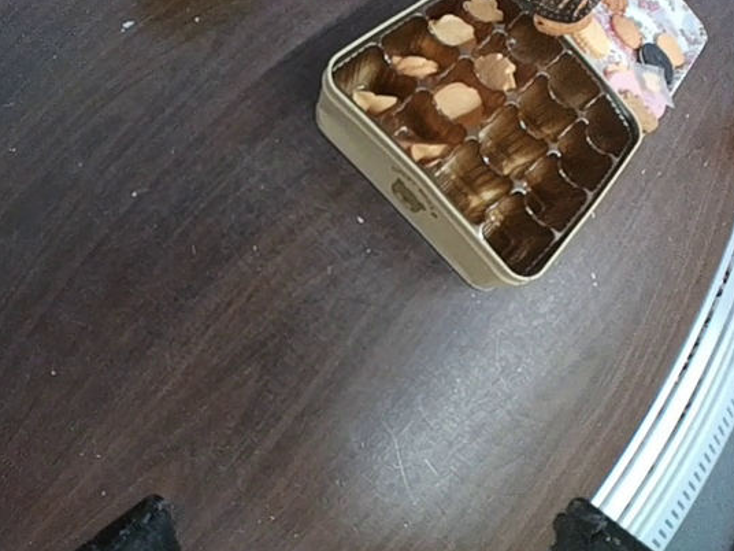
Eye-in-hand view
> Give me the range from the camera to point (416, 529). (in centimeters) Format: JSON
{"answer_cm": 28.6}
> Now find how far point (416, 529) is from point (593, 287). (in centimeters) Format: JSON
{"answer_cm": 22.9}
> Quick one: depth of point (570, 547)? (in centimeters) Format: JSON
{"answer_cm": 8.1}
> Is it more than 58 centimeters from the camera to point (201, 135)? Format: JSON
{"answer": false}
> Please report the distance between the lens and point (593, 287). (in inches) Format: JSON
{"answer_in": 13.3}
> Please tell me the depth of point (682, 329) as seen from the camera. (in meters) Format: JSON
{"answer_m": 0.358}
